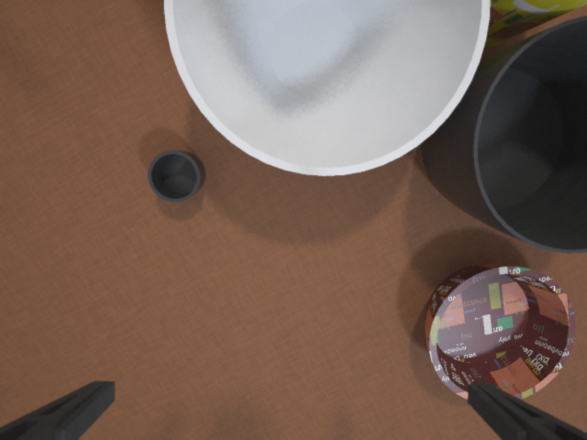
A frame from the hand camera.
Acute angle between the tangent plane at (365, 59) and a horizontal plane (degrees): 47°
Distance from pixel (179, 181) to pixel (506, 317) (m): 0.26 m
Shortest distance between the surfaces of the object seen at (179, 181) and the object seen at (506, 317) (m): 0.18 m
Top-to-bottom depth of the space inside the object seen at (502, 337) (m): 0.03 m
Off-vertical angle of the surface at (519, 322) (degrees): 90°
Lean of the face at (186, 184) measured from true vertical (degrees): 90°
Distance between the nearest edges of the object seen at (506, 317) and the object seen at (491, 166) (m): 0.03 m
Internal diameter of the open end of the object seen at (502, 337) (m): 0.09 m
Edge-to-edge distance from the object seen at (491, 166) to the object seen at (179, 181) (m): 0.15 m
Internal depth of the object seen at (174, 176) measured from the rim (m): 0.02 m
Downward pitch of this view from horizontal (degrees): 79°
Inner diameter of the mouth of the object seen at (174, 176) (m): 0.03 m
